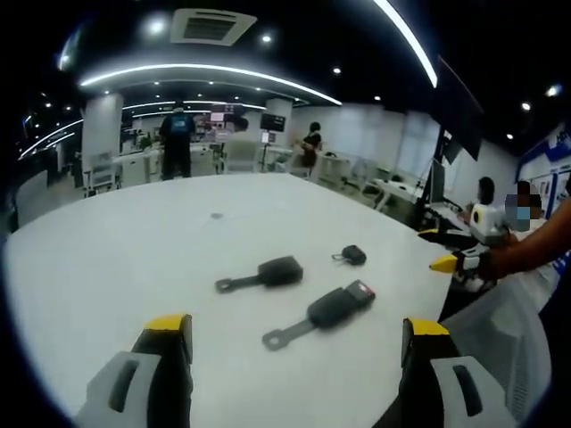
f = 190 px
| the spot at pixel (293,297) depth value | 30.3cm. |
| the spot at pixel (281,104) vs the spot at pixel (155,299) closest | The spot at pixel (155,299). |
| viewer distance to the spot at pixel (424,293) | 34.4cm. |
